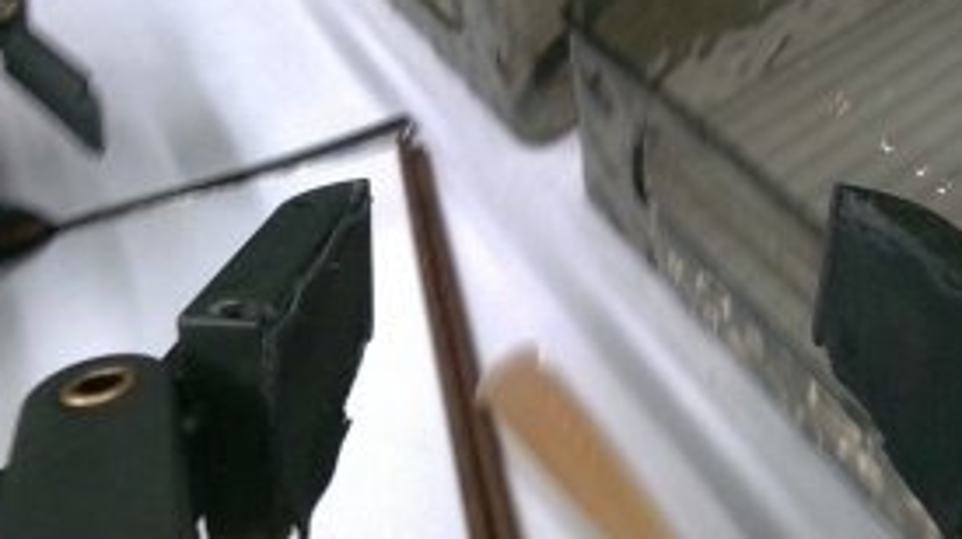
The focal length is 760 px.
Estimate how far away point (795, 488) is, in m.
0.187
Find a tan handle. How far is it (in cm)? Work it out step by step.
Position in the image: (529, 397)
Edge pixels: (582, 507), (625, 470)
Size in the image = sqrt((625 - 582)^2 + (507 - 470)^2) = 57 px
True size ≈ 1.4 cm
Depth = focal length * true size / size in the image = 760 * 1.4 / 57 = 18.7 cm
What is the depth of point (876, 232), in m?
0.086
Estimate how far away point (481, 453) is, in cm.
20.0
